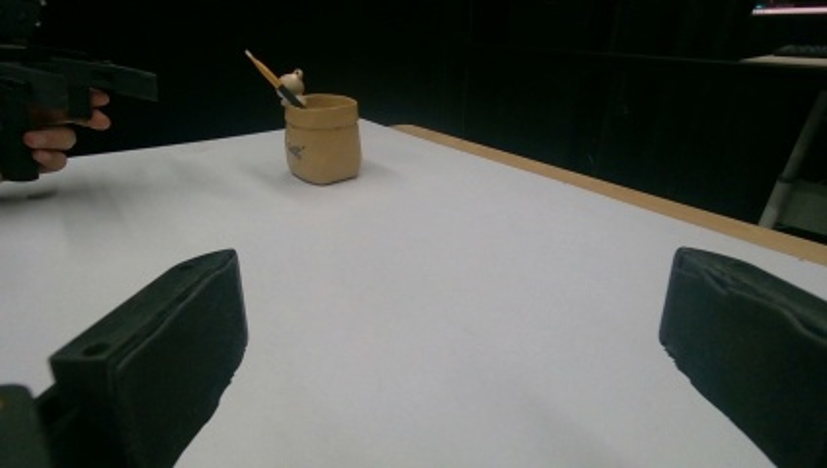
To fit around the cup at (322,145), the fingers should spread 7.5 centimetres.
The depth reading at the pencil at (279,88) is 41.0 centimetres.
